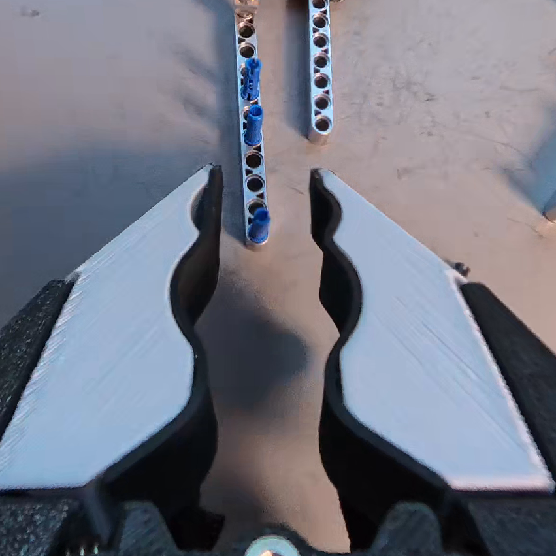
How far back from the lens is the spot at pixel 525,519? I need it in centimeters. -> about 6.3 cm
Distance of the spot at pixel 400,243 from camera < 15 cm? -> yes
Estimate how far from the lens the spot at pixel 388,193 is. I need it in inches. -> about 6.9 in
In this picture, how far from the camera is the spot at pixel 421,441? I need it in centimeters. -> about 7.1 cm
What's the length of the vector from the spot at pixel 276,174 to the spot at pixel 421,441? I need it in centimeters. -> about 11.7 cm
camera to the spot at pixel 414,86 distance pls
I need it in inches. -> about 7.3 in
